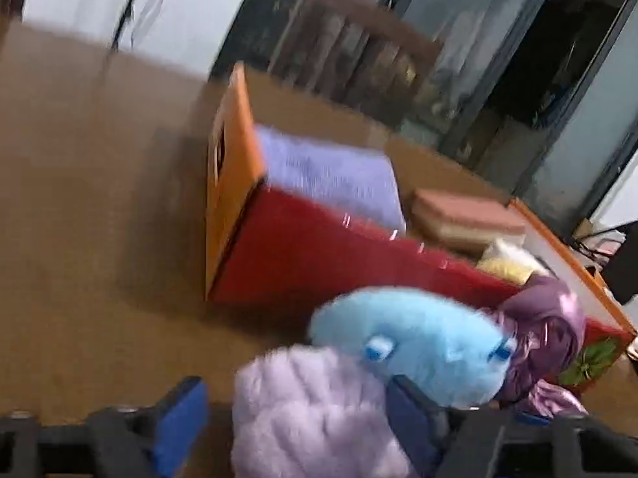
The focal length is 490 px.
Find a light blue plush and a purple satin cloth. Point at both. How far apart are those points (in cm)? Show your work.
Light blue plush: at (450, 348), depth ~ 16.9 cm
Purple satin cloth: at (544, 315), depth ~ 21.1 cm
Difference across the image ~ 6.3 cm
Depth difference = 21.1 - 16.9 = 4.2 cm
Total distance = sqrt(difference across the image**2 + depth difference**2) = sqrt(6.3**2 + 4.2**2) = 7.6 cm
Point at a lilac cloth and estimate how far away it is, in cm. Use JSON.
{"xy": [353, 181], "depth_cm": 37.1}
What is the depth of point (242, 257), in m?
0.218
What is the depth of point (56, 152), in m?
0.278
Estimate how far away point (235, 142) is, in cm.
25.2
